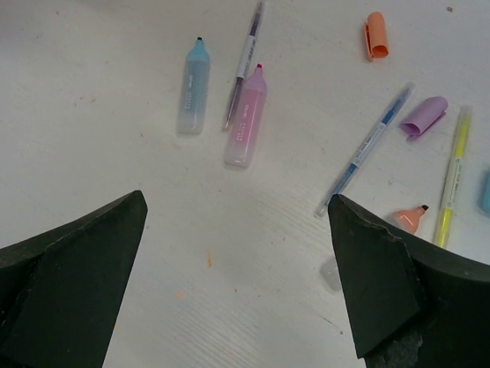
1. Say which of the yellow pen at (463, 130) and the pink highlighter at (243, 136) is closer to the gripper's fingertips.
pink highlighter
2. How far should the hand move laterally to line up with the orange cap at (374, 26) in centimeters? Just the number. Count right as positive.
+12.4
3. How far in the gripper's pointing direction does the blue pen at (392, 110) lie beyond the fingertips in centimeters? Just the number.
16.0
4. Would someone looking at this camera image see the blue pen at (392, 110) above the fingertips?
yes
